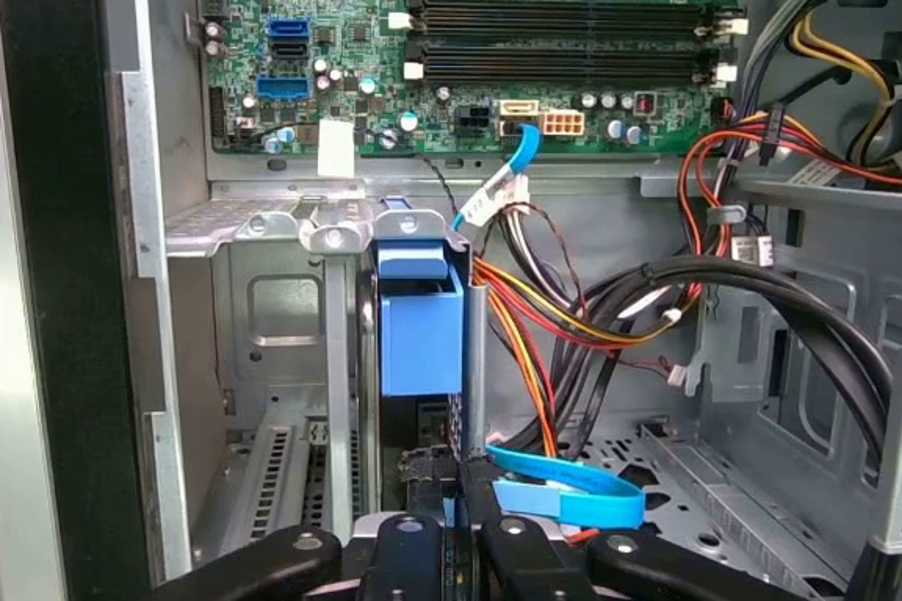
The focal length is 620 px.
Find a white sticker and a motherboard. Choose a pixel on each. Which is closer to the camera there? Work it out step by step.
White sticker: at (334, 130), depth ≈ 23.8 cm
Motherboard: at (442, 11), depth ≈ 27.5 cm
Comparison: 23.8 < 27.5
Closer to the camera: white sticker
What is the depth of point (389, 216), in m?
0.150
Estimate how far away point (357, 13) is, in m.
0.277
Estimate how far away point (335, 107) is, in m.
0.281
